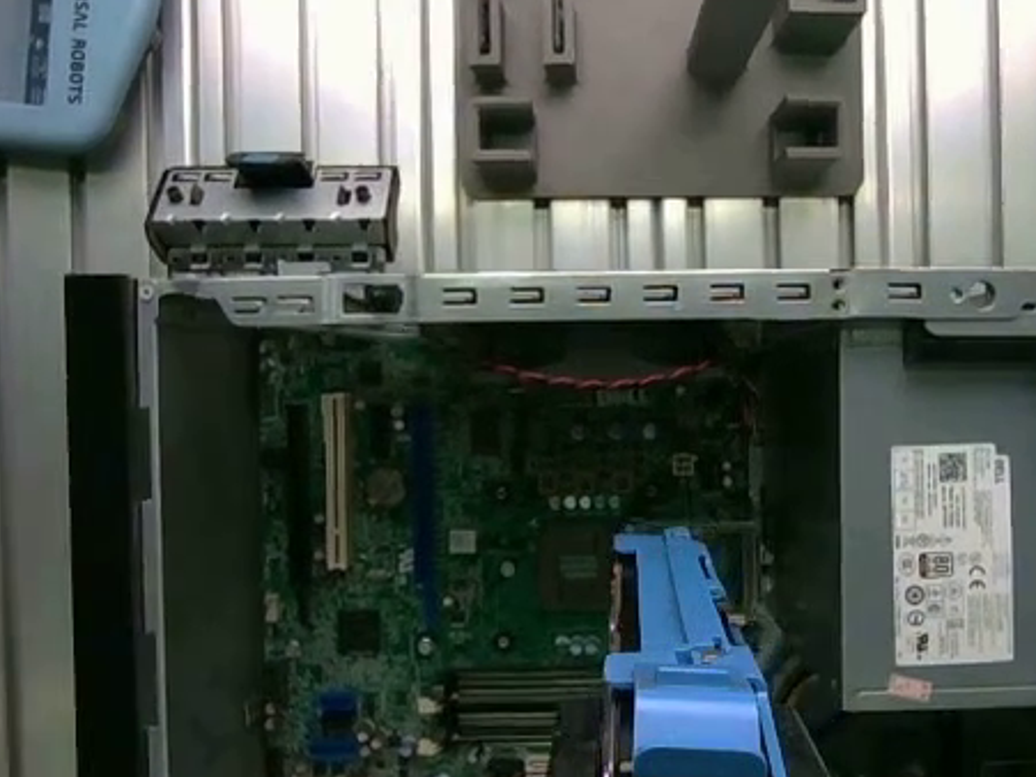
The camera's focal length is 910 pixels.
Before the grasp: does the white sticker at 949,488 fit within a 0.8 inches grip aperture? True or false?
False
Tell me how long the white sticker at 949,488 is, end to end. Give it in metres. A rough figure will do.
0.08 metres
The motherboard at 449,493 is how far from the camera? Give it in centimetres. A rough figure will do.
45 centimetres
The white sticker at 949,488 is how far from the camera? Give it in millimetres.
319 millimetres
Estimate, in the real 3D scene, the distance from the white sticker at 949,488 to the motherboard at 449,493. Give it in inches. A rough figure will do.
10 inches
